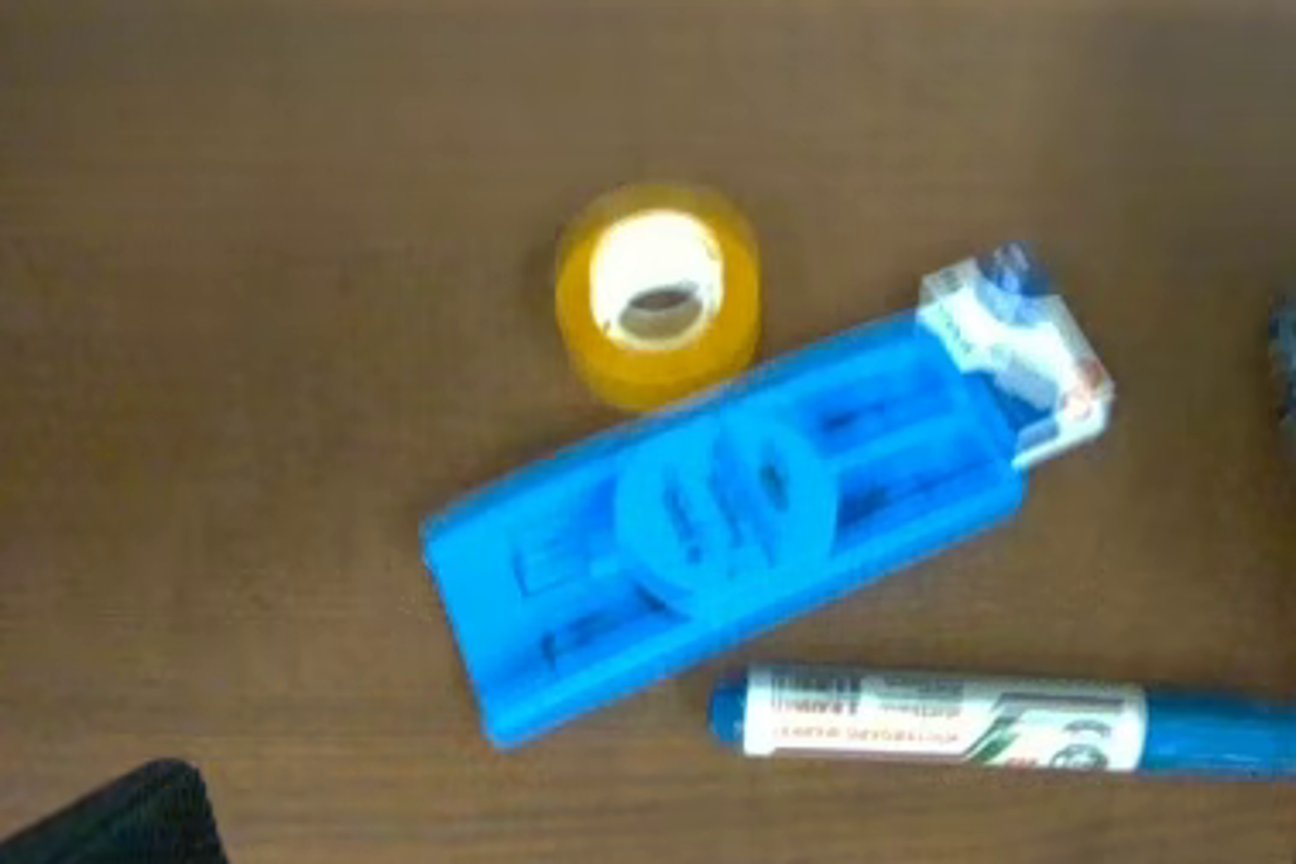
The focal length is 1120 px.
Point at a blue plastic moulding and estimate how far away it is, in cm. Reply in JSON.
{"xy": [732, 509], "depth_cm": 27.1}
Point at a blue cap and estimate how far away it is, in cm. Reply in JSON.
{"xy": [1229, 738], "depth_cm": 26.2}
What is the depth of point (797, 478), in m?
0.274
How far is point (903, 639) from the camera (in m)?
0.285
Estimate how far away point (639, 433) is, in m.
0.282
